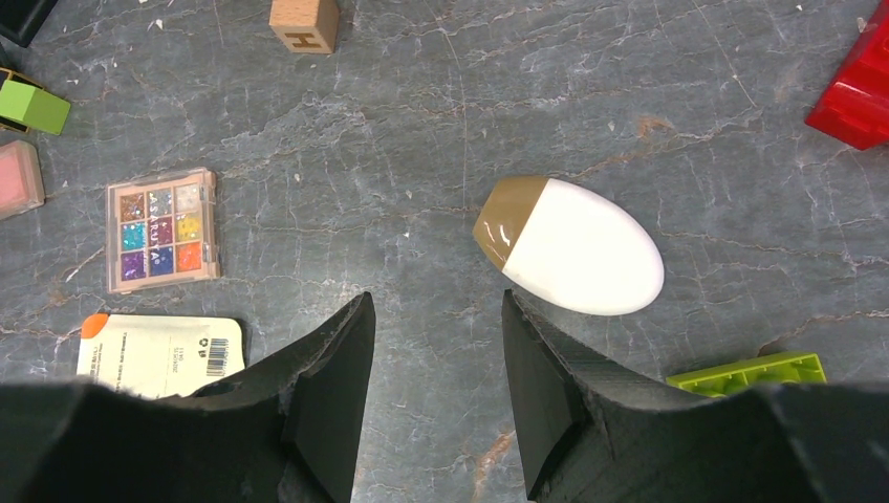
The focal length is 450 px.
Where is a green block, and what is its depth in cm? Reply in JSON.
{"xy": [31, 107], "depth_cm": 29.3}
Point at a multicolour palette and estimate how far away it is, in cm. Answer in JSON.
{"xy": [161, 243], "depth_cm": 28.4}
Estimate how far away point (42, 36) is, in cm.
32.6
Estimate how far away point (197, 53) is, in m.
0.305
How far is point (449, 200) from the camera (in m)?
0.266
